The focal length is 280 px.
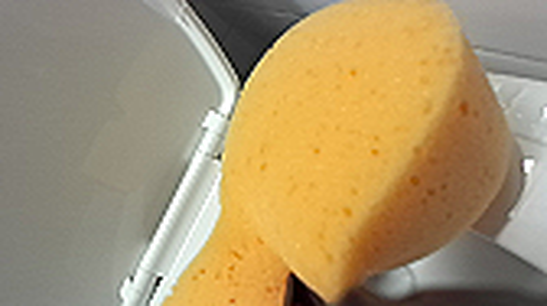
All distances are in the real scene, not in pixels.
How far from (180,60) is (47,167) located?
0.479 feet

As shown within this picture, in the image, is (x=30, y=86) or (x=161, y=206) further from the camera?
(x=161, y=206)

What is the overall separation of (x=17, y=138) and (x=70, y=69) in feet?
0.227

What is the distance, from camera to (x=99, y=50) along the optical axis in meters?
0.233

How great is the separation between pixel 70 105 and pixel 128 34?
7.7 centimetres

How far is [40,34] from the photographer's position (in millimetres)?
218

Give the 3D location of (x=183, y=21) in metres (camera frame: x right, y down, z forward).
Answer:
(-0.071, -0.116, 0.246)

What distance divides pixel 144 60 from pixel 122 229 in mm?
161

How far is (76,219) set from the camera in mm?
255

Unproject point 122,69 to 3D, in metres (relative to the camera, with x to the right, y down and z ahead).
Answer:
(-0.123, -0.073, 0.243)

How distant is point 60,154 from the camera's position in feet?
0.789

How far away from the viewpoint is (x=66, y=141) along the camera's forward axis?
0.789ft

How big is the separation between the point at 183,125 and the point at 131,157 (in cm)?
5.6

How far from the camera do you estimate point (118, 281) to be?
283 mm

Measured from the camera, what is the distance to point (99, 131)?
248 millimetres

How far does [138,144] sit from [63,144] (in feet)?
0.192

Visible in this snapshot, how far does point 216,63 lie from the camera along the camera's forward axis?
268 millimetres

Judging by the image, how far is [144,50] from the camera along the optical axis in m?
0.245

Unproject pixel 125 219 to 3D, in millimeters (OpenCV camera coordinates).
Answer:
(-135, 62, 274)
